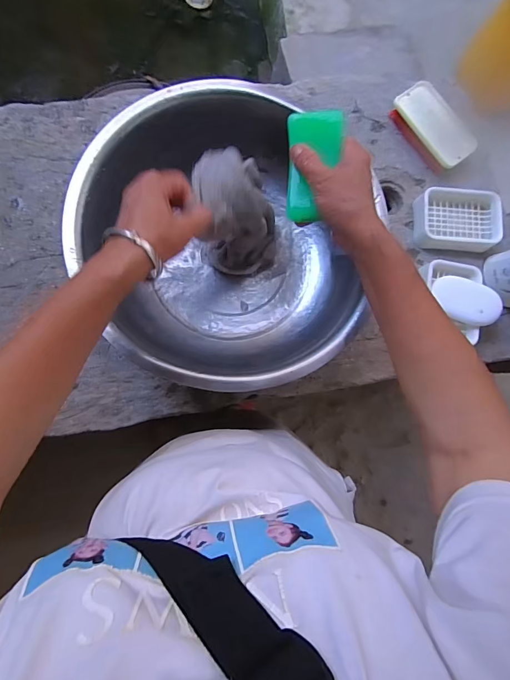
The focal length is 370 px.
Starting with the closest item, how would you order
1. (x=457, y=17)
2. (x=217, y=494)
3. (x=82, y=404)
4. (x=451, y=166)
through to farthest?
(x=217, y=494) < (x=82, y=404) < (x=451, y=166) < (x=457, y=17)

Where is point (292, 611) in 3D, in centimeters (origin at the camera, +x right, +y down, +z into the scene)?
(1.9, 13.5, 18.3)

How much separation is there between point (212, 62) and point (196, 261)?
138.9cm

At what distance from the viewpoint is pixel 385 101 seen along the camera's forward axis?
57.3cm

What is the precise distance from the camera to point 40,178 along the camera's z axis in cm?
52.1

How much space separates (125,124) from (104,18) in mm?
1721

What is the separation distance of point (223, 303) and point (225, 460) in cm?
26.9

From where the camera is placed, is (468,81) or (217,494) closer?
(217,494)

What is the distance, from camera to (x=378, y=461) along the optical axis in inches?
46.64

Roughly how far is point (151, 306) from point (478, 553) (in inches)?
16.60

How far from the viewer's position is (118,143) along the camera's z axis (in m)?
0.424

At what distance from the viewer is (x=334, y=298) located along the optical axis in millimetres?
501

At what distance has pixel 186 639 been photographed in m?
0.165

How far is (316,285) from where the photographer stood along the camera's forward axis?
516 millimetres

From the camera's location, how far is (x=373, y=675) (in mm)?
161

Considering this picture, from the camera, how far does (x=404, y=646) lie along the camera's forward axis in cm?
17.3

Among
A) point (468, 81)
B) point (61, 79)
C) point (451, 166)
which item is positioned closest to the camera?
point (451, 166)

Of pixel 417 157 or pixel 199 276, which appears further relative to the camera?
pixel 417 157

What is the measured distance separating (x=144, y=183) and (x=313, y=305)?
275 millimetres

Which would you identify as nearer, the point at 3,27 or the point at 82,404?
the point at 82,404

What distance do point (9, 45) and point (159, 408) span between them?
5.716 feet

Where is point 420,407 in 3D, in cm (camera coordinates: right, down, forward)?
(14.6, 6.0, 32.4)

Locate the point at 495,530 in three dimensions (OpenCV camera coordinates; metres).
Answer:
(0.153, 0.121, 0.233)
